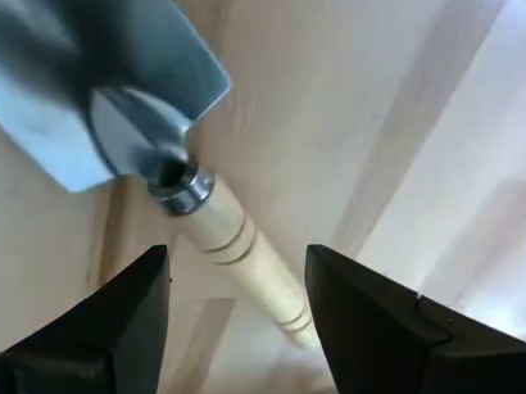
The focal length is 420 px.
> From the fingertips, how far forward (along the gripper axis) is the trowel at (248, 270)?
Still 20 millimetres.
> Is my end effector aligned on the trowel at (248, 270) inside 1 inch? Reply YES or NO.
YES
